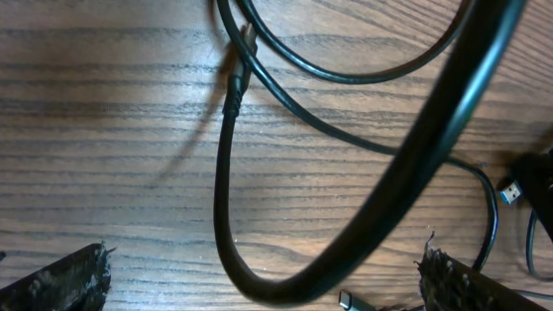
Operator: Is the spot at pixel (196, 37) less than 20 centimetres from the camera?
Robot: yes
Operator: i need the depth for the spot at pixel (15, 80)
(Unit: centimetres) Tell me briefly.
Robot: The depth is 12 centimetres.
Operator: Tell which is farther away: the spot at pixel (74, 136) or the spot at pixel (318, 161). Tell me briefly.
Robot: I'd go with the spot at pixel (318, 161).
